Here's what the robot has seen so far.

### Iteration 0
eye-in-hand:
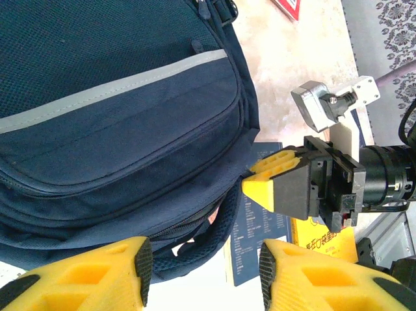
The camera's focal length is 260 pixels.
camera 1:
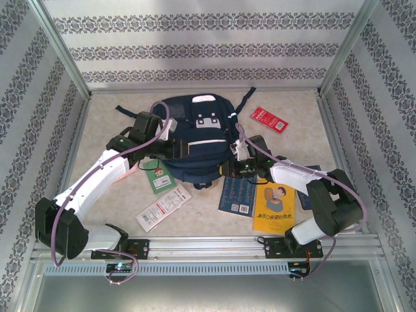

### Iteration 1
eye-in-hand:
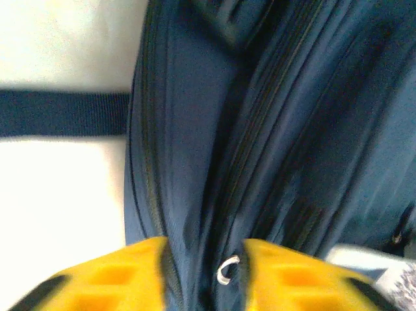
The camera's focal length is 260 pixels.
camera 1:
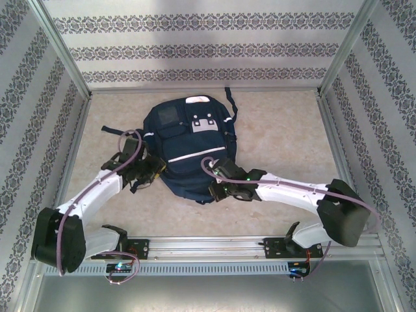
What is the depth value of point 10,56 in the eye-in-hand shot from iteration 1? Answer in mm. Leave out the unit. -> 109
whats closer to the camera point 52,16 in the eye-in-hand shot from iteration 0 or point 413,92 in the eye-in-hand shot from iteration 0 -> point 52,16 in the eye-in-hand shot from iteration 0
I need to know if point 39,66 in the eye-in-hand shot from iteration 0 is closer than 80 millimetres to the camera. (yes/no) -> no
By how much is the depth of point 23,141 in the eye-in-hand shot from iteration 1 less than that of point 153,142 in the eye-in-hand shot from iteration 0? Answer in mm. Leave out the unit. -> 74
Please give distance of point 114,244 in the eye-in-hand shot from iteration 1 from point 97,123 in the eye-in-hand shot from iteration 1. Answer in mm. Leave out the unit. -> 83
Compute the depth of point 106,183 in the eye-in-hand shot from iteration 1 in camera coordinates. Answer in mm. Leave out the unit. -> 152
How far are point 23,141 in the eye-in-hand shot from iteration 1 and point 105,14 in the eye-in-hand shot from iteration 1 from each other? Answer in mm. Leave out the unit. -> 73
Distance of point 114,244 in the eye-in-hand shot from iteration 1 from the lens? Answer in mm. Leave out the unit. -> 169
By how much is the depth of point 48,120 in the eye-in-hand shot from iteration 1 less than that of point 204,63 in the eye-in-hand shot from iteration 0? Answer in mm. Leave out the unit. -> 122
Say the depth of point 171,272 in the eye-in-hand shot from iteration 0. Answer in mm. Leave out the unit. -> 205
